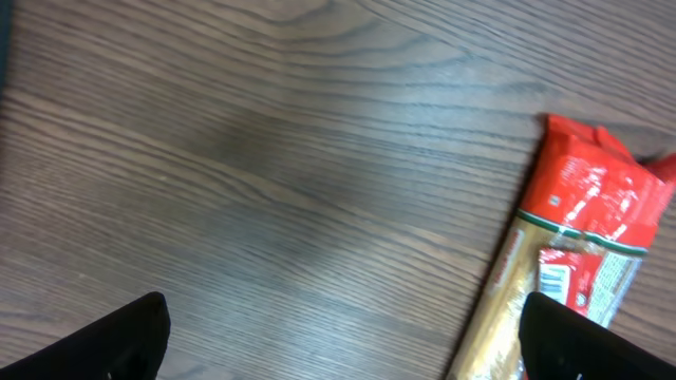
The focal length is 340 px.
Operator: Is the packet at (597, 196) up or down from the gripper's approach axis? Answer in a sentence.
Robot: Move down.
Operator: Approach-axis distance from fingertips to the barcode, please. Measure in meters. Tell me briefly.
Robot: 0.10 meters.
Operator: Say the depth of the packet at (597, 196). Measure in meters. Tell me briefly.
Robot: Depth: 0.21 meters.
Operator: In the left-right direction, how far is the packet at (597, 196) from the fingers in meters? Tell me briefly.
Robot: Around 0.16 meters right.
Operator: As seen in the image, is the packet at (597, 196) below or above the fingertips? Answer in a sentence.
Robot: In the image, the packet at (597, 196) is above the fingertips.
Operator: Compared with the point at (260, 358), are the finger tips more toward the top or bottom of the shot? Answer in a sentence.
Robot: The finger tips are closer to the top edge than the point at (260, 358).
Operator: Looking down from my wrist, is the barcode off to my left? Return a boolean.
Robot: false
